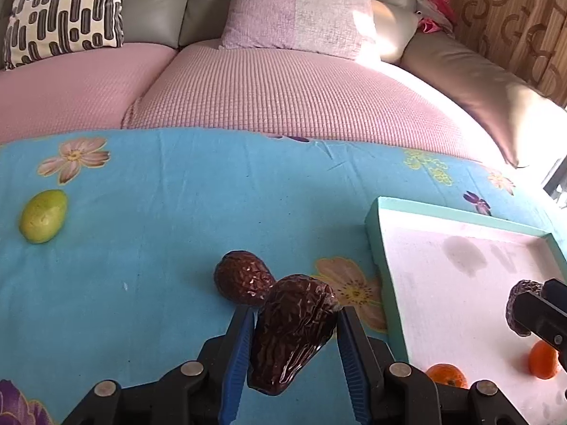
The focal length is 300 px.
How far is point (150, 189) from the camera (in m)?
0.242
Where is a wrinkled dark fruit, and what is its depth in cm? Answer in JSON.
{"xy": [299, 312], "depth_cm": 11.4}
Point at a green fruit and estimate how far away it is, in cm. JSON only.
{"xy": [42, 216], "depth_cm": 17.2}
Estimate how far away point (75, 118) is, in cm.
32.7
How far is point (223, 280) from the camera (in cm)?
18.2
